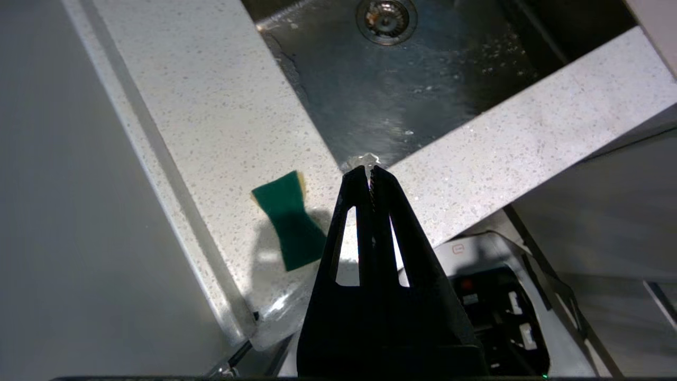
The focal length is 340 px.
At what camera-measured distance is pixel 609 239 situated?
0.802 m

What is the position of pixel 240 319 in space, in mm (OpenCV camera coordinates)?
(-91, 115, 320)

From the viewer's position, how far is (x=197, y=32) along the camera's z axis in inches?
15.49

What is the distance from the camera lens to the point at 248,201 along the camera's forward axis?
1.201ft

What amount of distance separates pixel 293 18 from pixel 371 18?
14.9 centimetres

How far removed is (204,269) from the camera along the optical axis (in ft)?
1.034

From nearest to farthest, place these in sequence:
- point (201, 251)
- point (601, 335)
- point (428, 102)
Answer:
point (201, 251)
point (428, 102)
point (601, 335)

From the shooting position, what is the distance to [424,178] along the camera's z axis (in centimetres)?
37.2

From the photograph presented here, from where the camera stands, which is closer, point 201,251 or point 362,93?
point 201,251

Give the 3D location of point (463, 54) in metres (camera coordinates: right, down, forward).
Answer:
(0.235, -0.266, 0.649)

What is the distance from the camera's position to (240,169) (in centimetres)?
37.1

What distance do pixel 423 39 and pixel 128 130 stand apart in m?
0.540

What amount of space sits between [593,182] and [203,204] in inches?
31.61

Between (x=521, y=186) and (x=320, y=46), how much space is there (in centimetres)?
44.7

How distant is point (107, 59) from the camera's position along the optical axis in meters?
0.349

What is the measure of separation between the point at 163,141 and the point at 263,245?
0.521ft

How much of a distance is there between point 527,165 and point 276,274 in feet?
0.966

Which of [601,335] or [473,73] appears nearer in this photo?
[473,73]

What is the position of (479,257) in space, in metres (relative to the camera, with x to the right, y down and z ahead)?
(0.392, 0.173, 0.960)

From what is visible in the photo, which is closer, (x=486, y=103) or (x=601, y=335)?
(x=486, y=103)

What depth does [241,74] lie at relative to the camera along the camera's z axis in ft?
1.269

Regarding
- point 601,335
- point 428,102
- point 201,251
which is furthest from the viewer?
point 601,335

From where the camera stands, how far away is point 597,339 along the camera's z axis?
3.526 ft
